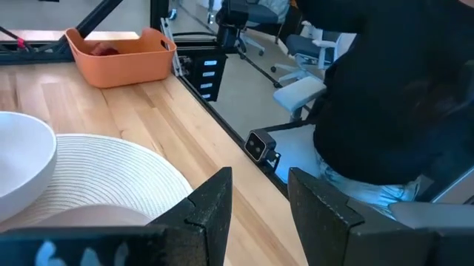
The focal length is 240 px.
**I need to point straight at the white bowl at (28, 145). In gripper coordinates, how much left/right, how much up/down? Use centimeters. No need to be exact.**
Left: 29 cm; down: 6 cm.

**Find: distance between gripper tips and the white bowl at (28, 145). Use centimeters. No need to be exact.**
Approximately 35 cm.

